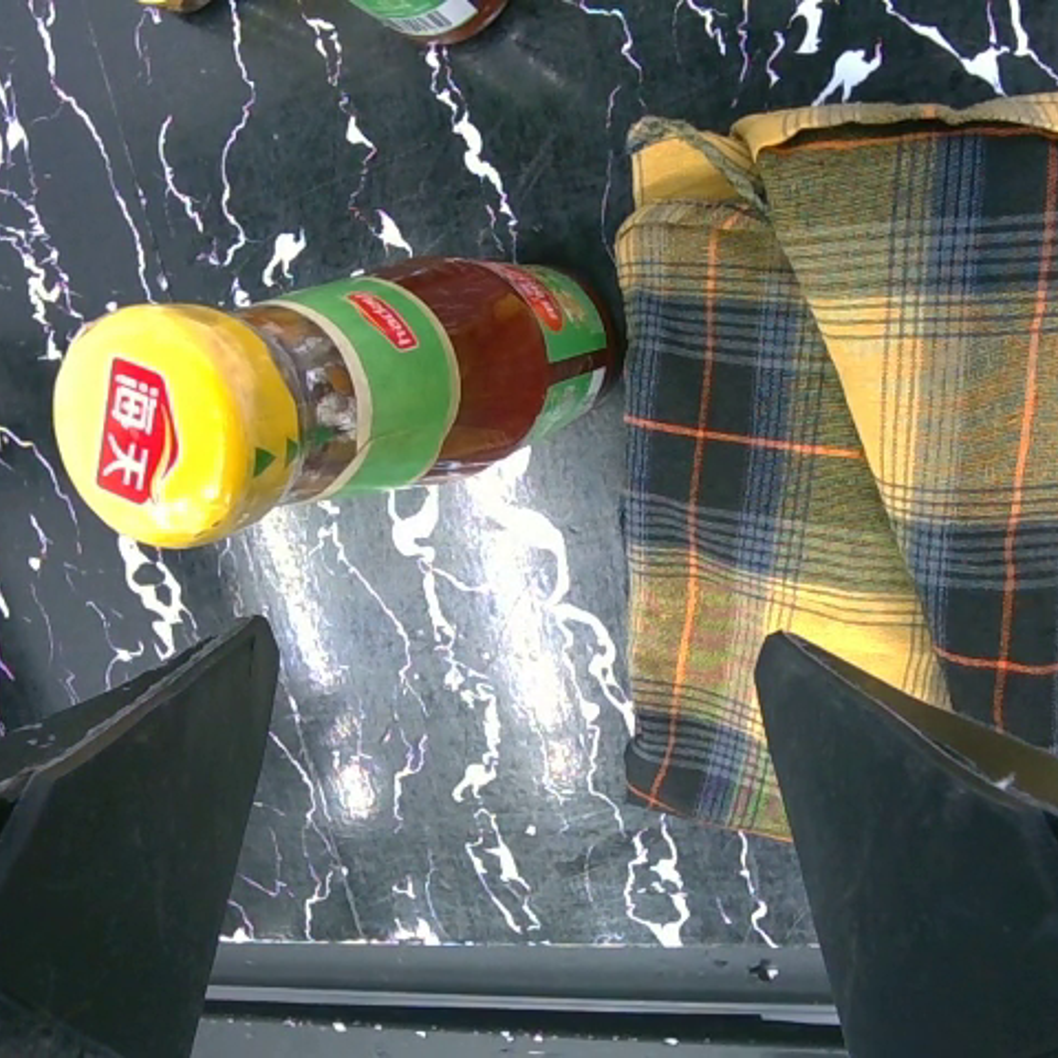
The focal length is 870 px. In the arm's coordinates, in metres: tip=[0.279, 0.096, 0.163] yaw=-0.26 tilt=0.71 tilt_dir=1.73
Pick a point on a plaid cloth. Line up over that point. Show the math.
Plaid cloth: at (922, 364)
Going straight down, the gripper lands at: (646, 513)
Offset right in the picture: about 0.072 m
Offset up in the picture: about 0.046 m
Picture right, in the arm's axes = (cos(yaw), sin(yaw)) = (cos(-0.26), sin(-0.26)) = (0.966, -0.257)
Picture up, in the arm's axes = (-sin(yaw), cos(yaw)) = (0.257, 0.966)
Move = offset right * picture right + offset up * picture up = 0.072 * (0.966, -0.257) + 0.046 * (0.257, 0.966) = (0.081, 0.026) m
Target = tip + move = (0.279, 0.096) + (0.081, 0.026) = (0.360, 0.122) m
Length of the move = sqrt(0.081^2 + 0.026^2) = 0.085 m
Lined up to begin with (within 0.02 m)? 0.085 >= 0.02, so no
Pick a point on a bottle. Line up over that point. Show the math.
Bottle: at (408, 373)
Going straight down, the gripper lands at: (646, 513)
Offset right in the picture: about -0.020 m
Offset up in the picture: about 0.047 m
Picture right, in the arm's axes = (cos(yaw), sin(yaw)) = (cos(-0.26), sin(-0.26)) = (0.966, -0.257)
Picture up, in the arm's axes = (-sin(yaw), cos(yaw)) = (0.257, 0.966)
Move = offset right * picture right + offset up * picture up = -0.020 * (0.966, -0.257) + 0.047 * (0.257, 0.966) = (-0.007, 0.051) m
Target = tip + move = (0.279, 0.096) + (-0.007, 0.051) = (0.272, 0.147) m
Length of the move = sqrt((-0.007)^2 + 0.051^2) = 0.051 m
Lined up to begin with (within 0.02 m)? 0.051 >= 0.02, so no
